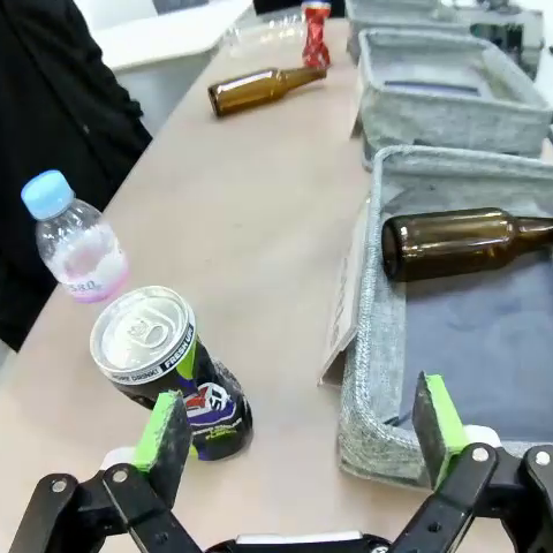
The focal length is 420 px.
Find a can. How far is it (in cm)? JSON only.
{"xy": [148, 348], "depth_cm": 19.6}
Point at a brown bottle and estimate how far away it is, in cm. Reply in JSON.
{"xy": [468, 241], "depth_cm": 29.7}
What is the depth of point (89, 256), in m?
0.28
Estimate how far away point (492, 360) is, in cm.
26.8
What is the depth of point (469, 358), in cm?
27.4
